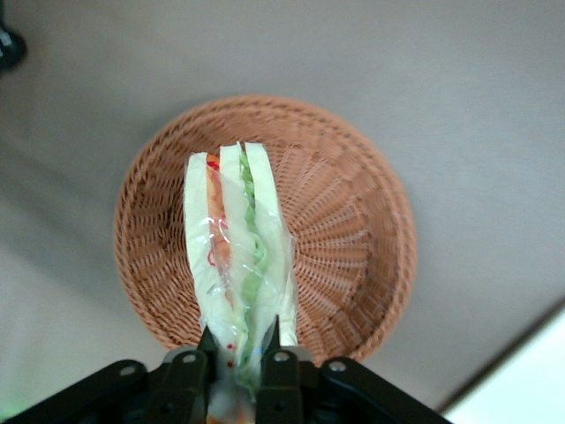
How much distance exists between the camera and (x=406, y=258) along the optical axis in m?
0.307

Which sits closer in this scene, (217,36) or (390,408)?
(390,408)

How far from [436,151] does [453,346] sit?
0.709 ft

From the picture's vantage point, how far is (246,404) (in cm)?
12.6

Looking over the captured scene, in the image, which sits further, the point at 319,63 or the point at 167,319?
the point at 167,319

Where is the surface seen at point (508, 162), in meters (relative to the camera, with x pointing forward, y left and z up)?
(0.325, -0.214, 0.051)

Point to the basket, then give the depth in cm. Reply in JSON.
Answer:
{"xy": [353, 238], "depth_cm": 35.2}

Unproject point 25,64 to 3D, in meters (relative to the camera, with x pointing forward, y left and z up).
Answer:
(0.371, 0.283, 0.166)

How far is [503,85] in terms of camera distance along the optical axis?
1.019 ft

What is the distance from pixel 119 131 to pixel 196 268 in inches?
11.74

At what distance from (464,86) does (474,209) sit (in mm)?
119

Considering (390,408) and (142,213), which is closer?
(390,408)

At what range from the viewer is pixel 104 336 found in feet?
1.453

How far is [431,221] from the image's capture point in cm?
34.8

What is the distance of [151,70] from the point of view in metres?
0.353

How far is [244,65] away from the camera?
13.34 inches

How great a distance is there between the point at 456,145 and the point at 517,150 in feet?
0.182

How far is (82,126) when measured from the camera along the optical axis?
14.91 inches
